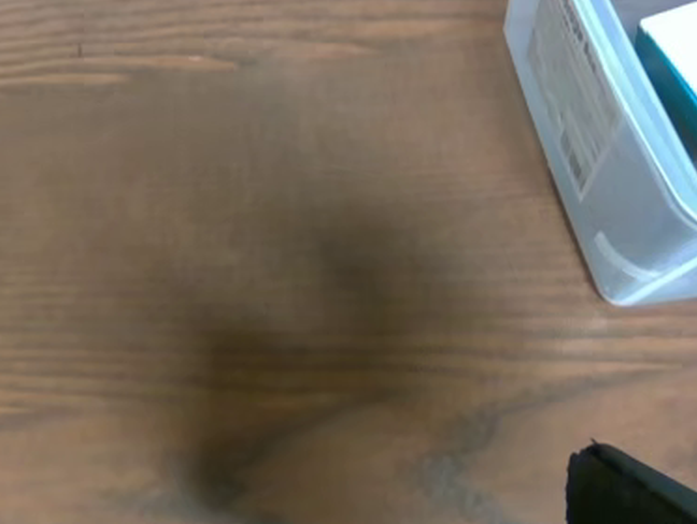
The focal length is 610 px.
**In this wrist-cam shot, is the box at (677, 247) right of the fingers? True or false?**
true

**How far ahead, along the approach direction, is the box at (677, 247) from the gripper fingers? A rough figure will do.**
about 11 cm

